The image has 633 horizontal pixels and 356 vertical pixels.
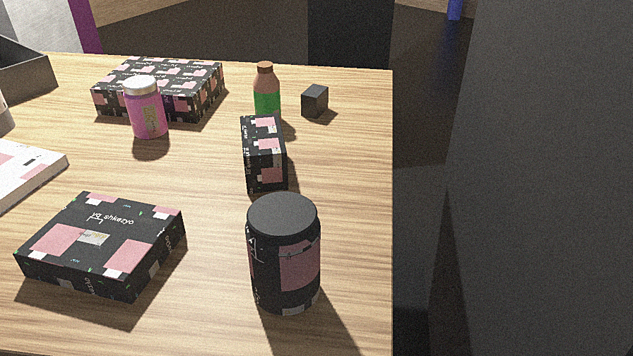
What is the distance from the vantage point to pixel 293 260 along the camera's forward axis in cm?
49.3

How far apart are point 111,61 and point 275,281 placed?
2.975 ft

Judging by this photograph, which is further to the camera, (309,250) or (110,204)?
(110,204)

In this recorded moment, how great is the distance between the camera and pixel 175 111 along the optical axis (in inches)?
35.77

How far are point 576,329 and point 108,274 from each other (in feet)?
1.66

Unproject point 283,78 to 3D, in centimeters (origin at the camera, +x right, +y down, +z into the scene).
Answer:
(-7.7, -23.2, 108.7)

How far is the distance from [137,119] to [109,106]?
0.441 feet

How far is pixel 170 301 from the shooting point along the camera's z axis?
0.57 meters

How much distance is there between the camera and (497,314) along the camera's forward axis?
702 millimetres

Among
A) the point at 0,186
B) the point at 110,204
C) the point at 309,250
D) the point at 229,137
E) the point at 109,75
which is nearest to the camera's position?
the point at 309,250

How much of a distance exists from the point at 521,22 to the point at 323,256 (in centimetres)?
45.8

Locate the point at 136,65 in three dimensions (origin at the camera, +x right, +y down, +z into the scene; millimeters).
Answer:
(-388, -243, 1002)

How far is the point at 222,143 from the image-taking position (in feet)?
2.83

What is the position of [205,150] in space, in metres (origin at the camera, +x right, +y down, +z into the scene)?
(-0.201, -0.049, 0.840)

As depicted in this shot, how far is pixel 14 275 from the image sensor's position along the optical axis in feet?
1.98

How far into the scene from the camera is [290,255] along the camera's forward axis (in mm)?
488

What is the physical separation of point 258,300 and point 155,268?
0.15 metres

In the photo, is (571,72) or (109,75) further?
(109,75)

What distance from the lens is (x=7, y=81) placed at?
961 millimetres

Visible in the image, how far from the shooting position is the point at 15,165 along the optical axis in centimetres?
76.4

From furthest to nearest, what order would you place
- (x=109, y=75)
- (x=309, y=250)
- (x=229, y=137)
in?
(x=109, y=75) → (x=229, y=137) → (x=309, y=250)

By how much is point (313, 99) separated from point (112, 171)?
0.39 metres

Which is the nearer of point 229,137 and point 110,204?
point 110,204
